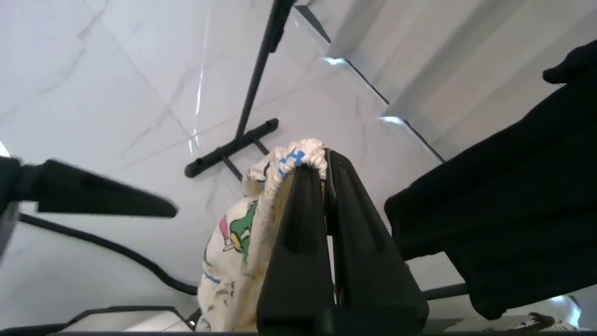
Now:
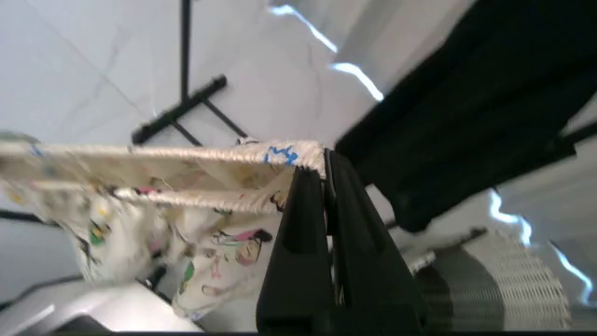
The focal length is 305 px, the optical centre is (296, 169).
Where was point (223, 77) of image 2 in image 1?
[276, 121]
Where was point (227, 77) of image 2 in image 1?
[279, 121]
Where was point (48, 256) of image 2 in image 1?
[92, 277]
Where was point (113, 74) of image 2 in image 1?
[176, 107]
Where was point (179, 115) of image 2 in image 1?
[231, 152]
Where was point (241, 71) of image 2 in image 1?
[292, 116]
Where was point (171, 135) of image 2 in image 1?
[220, 170]
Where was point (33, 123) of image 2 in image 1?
[100, 146]
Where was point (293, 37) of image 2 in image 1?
[344, 88]
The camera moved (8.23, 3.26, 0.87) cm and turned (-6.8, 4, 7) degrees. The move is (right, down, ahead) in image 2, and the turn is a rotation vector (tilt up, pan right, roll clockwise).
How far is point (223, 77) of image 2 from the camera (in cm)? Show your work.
In image 1: (276, 121)
Lens distortion: small
With the camera's turn undone = (276, 121) rotated by (6.8, -4, -7) degrees = (246, 87)
Disparity in x = 246 - 223 = 23 px
Pixels from centre = 246 - 296 = -50 px
Depth = (focal length · move right - pixels from centre · move ahead) / disparity = (305 · 8.23 - (-50) · 0.87) / 23 = (2510.15 - (-43.5)) / 23 = 2553.65 / 23 = 111.0 cm
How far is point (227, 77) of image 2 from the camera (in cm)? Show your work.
In image 1: (279, 121)
Lens distortion: small
With the camera's turn undone = (279, 121) rotated by (6.8, -4, -7) degrees = (249, 86)
Disparity in x = 249 - 227 = 22 px
Pixels from centre = 249 - 296 = -47 px
Depth = (focal length · move right - pixels from centre · move ahead) / disparity = (305 · 8.23 - (-47) · 0.87) / 22 = (2510.15 - (-40.89)) / 22 = 2551.04 / 22 = 116.0 cm
